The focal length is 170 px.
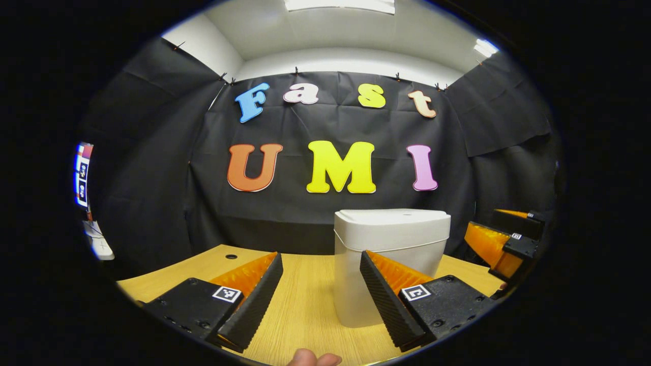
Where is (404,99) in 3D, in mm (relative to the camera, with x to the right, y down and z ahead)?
(548, -662, 859)

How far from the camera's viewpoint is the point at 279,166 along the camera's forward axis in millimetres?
762

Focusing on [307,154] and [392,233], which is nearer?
[392,233]

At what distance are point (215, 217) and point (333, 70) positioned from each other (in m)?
1.341

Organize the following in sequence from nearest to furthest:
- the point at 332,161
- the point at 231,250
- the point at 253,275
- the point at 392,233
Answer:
the point at 253,275
the point at 392,233
the point at 231,250
the point at 332,161

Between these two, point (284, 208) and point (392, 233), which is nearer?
point (392, 233)

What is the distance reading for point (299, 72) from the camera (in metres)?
0.885

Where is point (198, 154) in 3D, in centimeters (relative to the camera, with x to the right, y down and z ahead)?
(-66.8, -18.9, 66.8)

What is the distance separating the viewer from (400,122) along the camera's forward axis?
827 mm

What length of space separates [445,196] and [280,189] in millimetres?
883

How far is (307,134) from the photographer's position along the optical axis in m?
0.802

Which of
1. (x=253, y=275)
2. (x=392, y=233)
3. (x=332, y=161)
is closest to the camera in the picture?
(x=253, y=275)

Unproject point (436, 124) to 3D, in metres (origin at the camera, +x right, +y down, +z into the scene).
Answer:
(0.739, -0.456, 0.800)

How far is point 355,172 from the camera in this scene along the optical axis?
0.767 meters

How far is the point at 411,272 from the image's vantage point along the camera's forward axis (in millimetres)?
92

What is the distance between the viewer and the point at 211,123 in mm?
716

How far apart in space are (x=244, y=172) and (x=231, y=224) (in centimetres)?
30.4

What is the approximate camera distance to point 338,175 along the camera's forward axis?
0.762 meters

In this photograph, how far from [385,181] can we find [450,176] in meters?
0.434

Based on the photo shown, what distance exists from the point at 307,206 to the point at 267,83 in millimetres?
951

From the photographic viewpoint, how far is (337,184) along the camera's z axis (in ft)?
2.474

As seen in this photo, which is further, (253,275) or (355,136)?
(355,136)

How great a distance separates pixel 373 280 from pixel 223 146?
0.924 m
